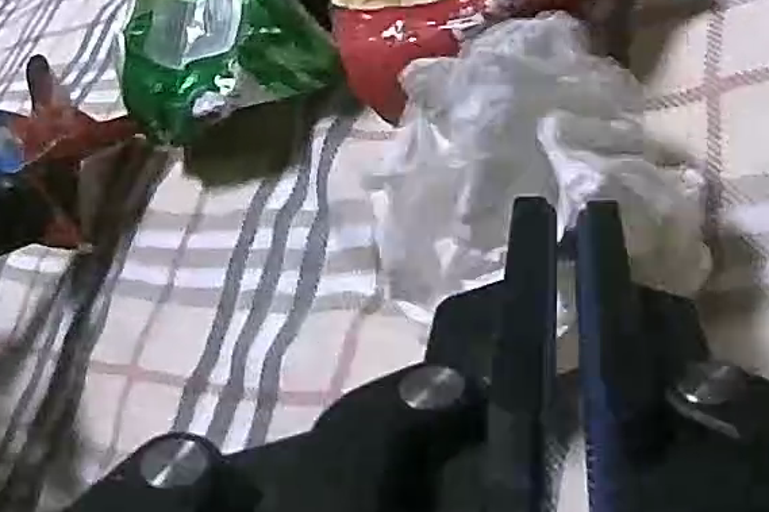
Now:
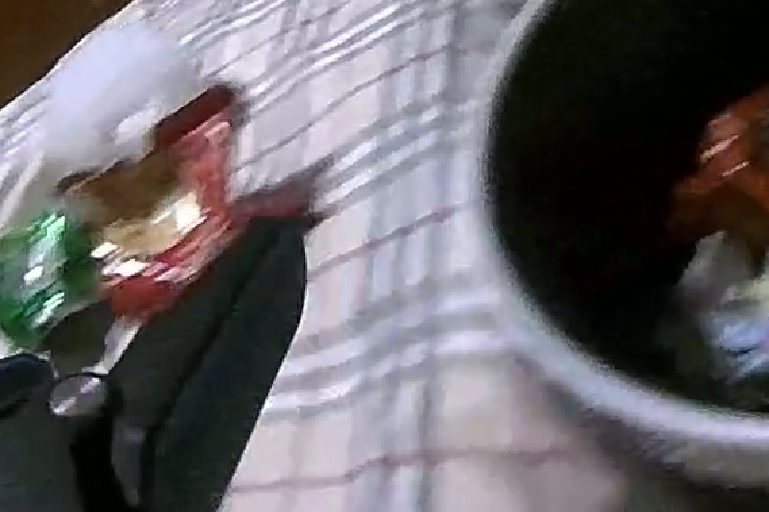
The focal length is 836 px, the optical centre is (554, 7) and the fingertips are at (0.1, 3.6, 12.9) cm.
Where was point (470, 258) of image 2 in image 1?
out of view
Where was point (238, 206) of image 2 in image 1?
out of view
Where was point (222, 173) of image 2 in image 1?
out of view
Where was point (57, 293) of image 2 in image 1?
[236, 73]
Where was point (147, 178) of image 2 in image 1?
out of view
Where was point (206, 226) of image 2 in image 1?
out of view
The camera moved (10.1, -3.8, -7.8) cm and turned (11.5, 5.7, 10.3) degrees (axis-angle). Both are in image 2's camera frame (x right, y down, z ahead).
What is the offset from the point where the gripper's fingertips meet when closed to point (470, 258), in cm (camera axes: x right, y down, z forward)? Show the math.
In image 1: out of view, so can't triangulate
Depth ≈ 22.3 cm
Right of the camera ≈ -2.3 cm
Down from the camera ≈ 6.9 cm
Offset = (right, down, depth) - fingertips = (-2.3, 6.9, 22.3) - (0.1, 3.6, 12.9) = (-2.4, 3.3, 9.4) cm
Between the fingers? no
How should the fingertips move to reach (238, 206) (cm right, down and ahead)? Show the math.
In image 1: out of view, so can't triangulate
Depth ≈ 26.1 cm
Right of the camera ≈ -10.6 cm
Down from the camera ≈ 6.7 cm
Offset = (right, down, depth) - fingertips = (-10.6, 6.7, 26.1) - (0.1, 3.6, 12.9) = (-10.7, 3.1, 13.2) cm
Between the fingers? no
